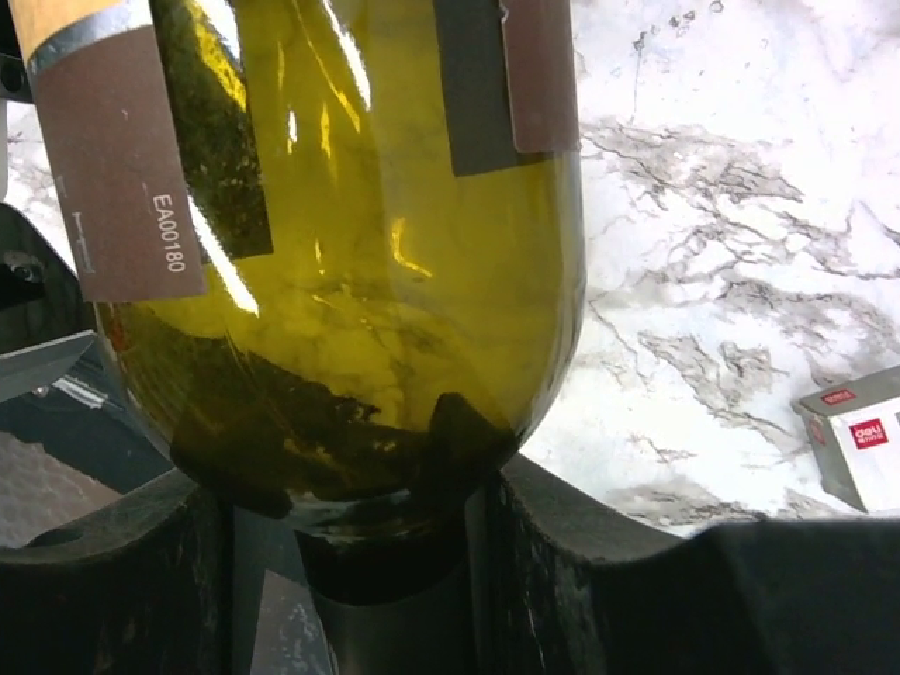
Prompt: If the robot was trying to centre the small white box at (x=893, y=422), did its aim overshoot to the left?
Response: yes

Prompt: Suppose a fan blew on the small white box at (x=893, y=422) from the side that faces away from the centre of the picture. Which way would it get pushed, right or left?
Response: left

